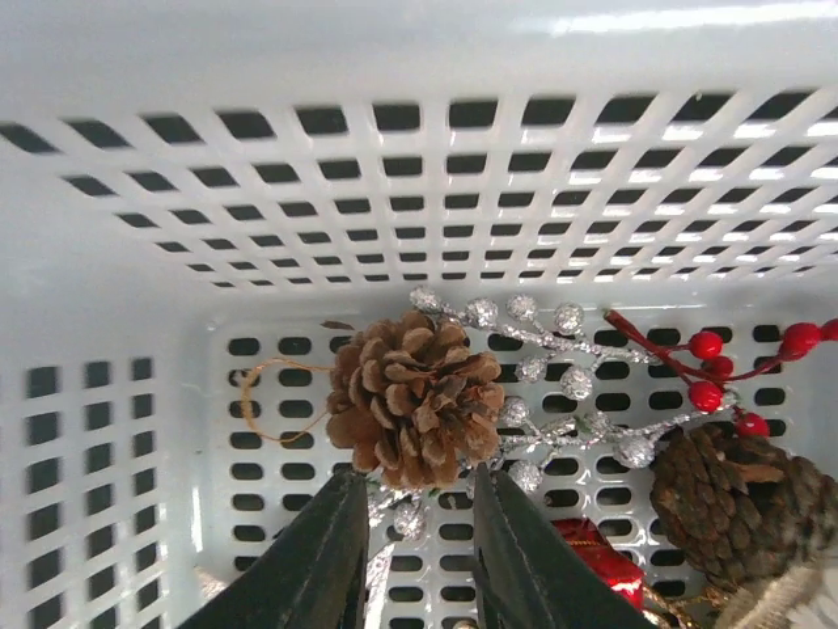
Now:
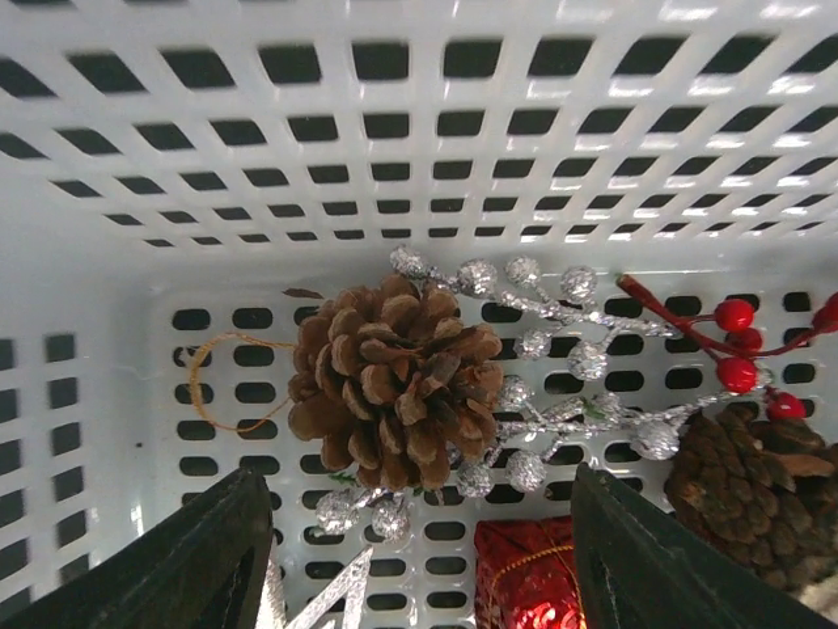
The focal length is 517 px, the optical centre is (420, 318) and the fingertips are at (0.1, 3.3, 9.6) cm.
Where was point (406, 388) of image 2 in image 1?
[422, 403]
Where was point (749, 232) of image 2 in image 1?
[714, 274]
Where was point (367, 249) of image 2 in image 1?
[391, 287]
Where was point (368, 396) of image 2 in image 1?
[391, 409]
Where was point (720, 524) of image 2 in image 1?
[691, 525]
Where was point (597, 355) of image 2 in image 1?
[585, 378]
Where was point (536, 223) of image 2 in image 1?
[530, 268]
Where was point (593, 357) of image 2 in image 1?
[581, 379]
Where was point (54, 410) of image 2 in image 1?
[136, 420]
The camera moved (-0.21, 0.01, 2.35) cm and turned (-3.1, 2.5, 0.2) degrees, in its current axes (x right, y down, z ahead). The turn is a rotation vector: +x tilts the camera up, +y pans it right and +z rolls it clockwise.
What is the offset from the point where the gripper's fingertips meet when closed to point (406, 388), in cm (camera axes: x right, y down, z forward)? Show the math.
Match in image 1: (422, 403)
Lens distortion: small
With the camera's turn undone = (422, 403) rotated by (3.1, -2.5, -0.2) degrees = (400, 375)
Shift in y = 375 - 388 = -13 px
Pixels from centre = 375 - 318 = 57 px
Depth = (focal length * move down - pixels from centre * move ahead) / shift = (517 * 0.01 - 57 * 2.35) / (-13) = (5.17 - 133.95) / (-13) = -128.78 / (-13) = 9.9 cm
Right of the camera = (x - centre x) * depth / focal length = (406 - 420) * 9.9 / 517 = -0.3 cm
Down from the camera = (y - centre y) * depth / focal length = (388 - 318) * 9.9 / 517 = 1.3 cm
Offset = (right, down, depth) - fingertips = (-0.3, 1.3, 9.9) - (0.1, 3.3, 9.6) = (-0.4, -2.0, 0.3) cm
If I closed now, would that point be between the fingertips? maybe
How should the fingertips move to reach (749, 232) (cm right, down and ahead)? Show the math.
Match in image 1: (714, 274)
Lens distortion: small
With the camera's turn undone = (714, 274) rotated by (3.1, -2.5, -0.2) degrees = (686, 246)
Shift in x = 686 - 749 = -63 px
Pixels from centre = 686 - 420 = 266 px
Depth = (focal length * move right - pixels from centre * move ahead) / shift = (517 * (-0.21) - 266 * 2.35) / (-63) = (-108.57 - 625.1) / (-63) = -733.67 / (-63) = 11.6 cm
Right of the camera = (x - centre x) * depth / focal length = (749 - 420) * 11.6 / 517 = 7.4 cm
Down from the camera = (y - centre y) * depth / focal length = (232 - 318) * 11.6 / 517 = -1.9 cm
Offset = (right, down, depth) - fingertips = (7.4, -1.9, 11.6) - (0.1, 3.3, 9.6) = (7.3, -5.2, 2.0) cm
If I closed now, would that point be between the fingertips? no
